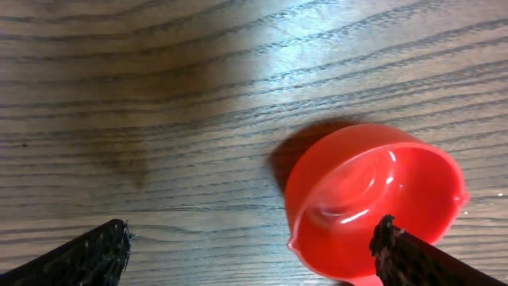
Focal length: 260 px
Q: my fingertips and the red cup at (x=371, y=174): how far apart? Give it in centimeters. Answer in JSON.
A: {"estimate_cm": 6.1}
